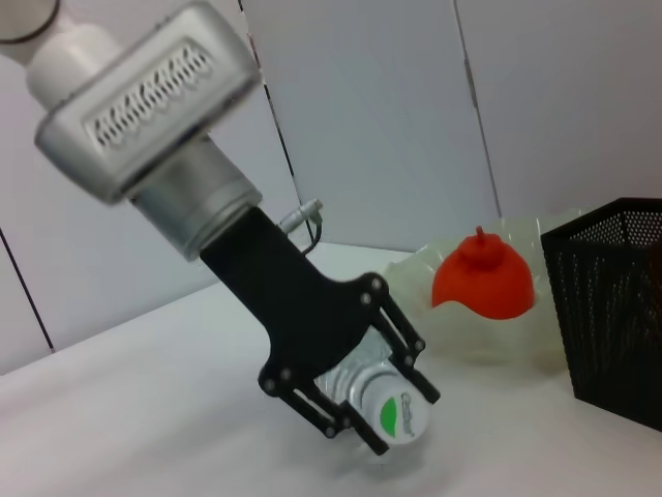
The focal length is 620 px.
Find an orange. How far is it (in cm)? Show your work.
Location: (481, 285)
Edges: (441, 263), (533, 282)
Apparent span = sqrt((533 - 441)^2 + (282 - 263)^2) = 94 px
Physical span ≈ 7.6 cm
Distance from the camera = focal length * physical span / apparent span = 620 * 7.6 / 94 = 50.1 cm
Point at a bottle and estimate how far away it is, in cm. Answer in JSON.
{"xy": [398, 415], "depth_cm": 34.3}
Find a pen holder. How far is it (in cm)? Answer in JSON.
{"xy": [621, 300], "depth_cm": 33.9}
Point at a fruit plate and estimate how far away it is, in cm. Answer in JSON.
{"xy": [463, 337], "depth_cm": 46.1}
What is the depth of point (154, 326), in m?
0.782
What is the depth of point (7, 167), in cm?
74.7
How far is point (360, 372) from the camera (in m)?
0.353
